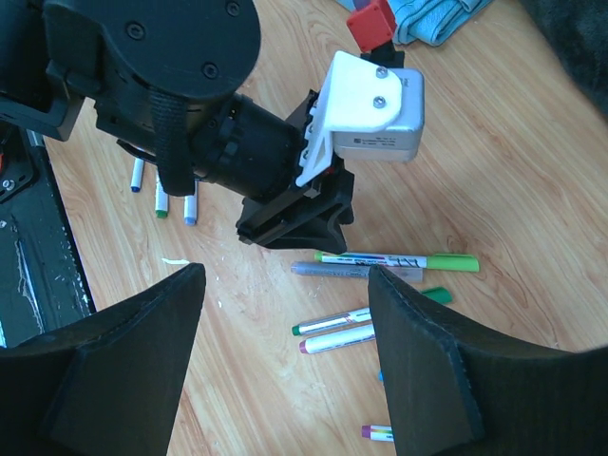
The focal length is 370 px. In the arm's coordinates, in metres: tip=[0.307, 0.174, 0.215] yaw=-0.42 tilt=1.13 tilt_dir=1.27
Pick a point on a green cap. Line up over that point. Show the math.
Green cap: pixel (448, 261)
Spot straight below the gripper: (347, 300)
Offset right in the picture: about 0.089 m
Offset up in the picture: about 0.031 m
Picture right, in the arm's axes = (cos(yaw), sin(yaw)) = (cos(-0.42), sin(-0.42)) = (0.913, -0.408)
Picture up, in the arm's axes = (-sin(yaw), cos(yaw)) = (0.408, 0.913)
Move = offset right * picture right + offset up * picture up = 0.089 * (0.913, -0.408) + 0.031 * (0.408, 0.913) = (0.094, -0.008) m
Target = tip + move = (0.307, 0.174) + (0.094, -0.008) = (0.401, 0.166) m
Length of the move = sqrt(0.094^2 + (-0.008)^2) = 0.094 m
Already lined up (within 0.02 m)? 0.094 >= 0.02, so no
